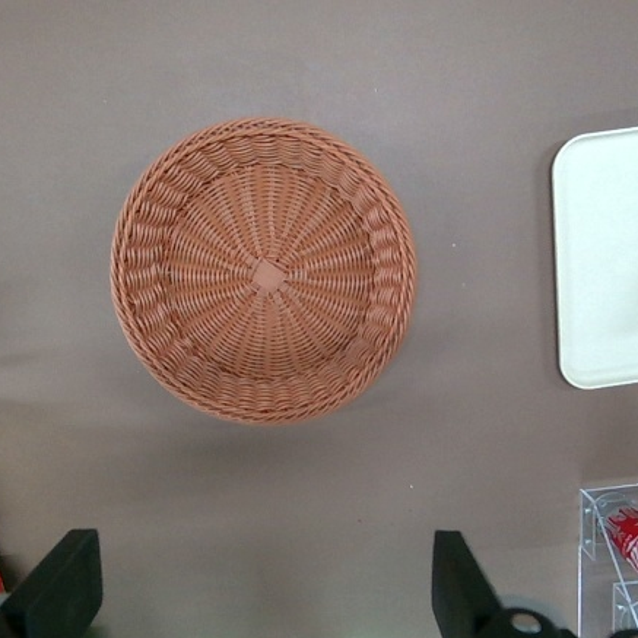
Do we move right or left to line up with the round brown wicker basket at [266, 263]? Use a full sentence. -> Aligning the TCP with the round brown wicker basket requires a shift to the left.
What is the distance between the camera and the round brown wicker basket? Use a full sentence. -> The round brown wicker basket appears at a camera distance of 58.1 centimeters.
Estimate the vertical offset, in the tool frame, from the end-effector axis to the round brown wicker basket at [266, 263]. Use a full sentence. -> The up/down move of the end effector in its own frame that lines it up with the round brown wicker basket at [266, 263] is 7.8 centimeters up.
